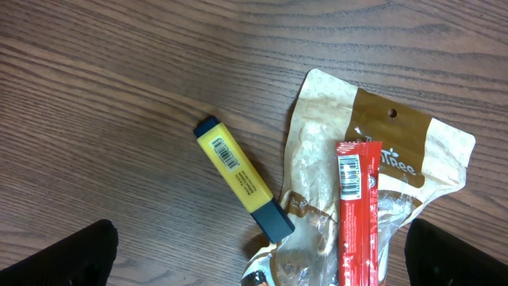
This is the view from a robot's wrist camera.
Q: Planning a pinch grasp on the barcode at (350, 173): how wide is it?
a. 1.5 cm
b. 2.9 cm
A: a
